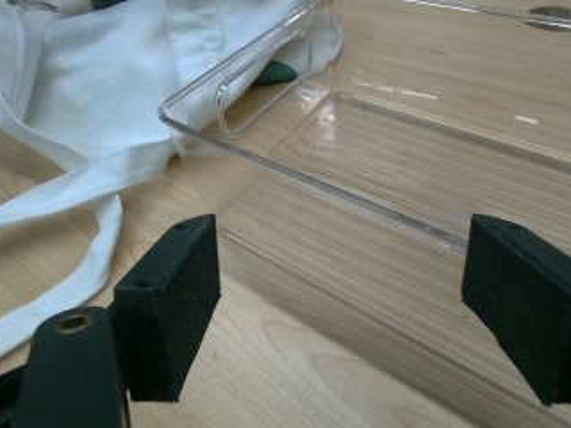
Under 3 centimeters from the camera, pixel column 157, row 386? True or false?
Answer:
false
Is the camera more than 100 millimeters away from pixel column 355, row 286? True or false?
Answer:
true
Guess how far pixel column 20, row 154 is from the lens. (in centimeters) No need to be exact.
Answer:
30 centimeters
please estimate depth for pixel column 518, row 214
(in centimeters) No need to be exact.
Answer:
20 centimeters
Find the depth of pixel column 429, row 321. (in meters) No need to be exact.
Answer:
0.17 meters
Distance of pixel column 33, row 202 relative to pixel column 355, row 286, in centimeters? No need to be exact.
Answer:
19 centimeters
